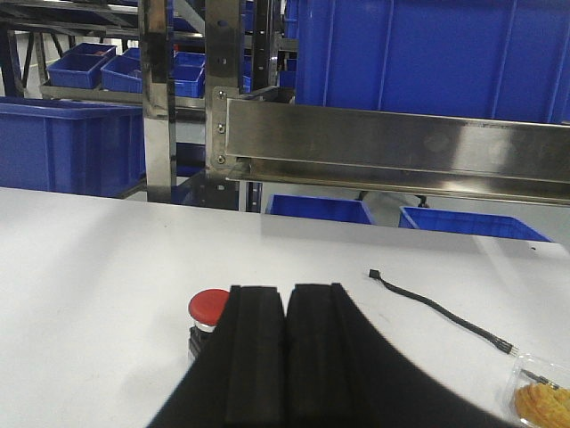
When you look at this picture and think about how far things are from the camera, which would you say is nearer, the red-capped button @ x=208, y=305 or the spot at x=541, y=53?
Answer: The red-capped button @ x=208, y=305.
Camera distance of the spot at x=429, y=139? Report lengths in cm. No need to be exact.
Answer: Roughly 54 centimetres.
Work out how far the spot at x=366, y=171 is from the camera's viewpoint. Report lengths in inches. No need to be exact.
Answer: 23 inches.
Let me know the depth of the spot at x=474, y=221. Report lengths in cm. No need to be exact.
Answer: Roughly 146 centimetres from the viewpoint.
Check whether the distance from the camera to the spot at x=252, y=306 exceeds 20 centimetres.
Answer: Nope
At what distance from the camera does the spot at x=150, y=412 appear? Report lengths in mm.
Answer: Maybe 317 millimetres.
